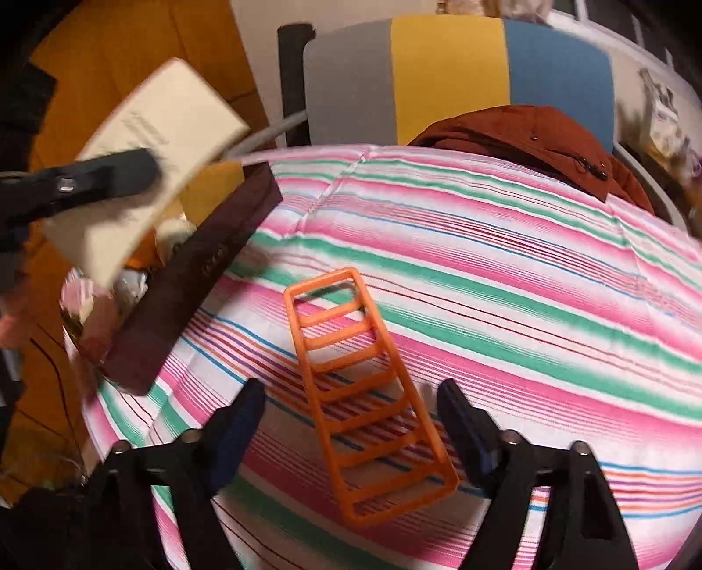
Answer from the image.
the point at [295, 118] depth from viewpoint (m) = 0.847
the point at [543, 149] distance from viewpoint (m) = 0.248
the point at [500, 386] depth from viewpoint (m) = 0.128
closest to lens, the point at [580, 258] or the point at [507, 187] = point at [580, 258]
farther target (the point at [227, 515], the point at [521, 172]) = point at [521, 172]
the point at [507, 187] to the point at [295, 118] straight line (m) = 0.932
